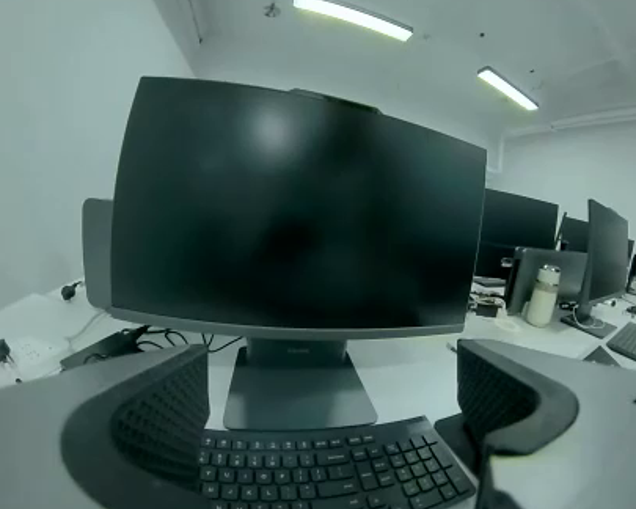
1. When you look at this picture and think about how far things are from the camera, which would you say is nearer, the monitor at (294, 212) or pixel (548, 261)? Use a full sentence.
Of the monitor at (294, 212) and pixel (548, 261), nearest the camera position is the monitor at (294, 212).
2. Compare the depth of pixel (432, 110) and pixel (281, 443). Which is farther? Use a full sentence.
Looking at pixel (432, 110) and pixel (281, 443), the one further back is pixel (432, 110).
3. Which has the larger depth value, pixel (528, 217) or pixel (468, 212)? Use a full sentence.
Given pixel (528, 217) and pixel (468, 212), the farther one from the lens is pixel (528, 217).
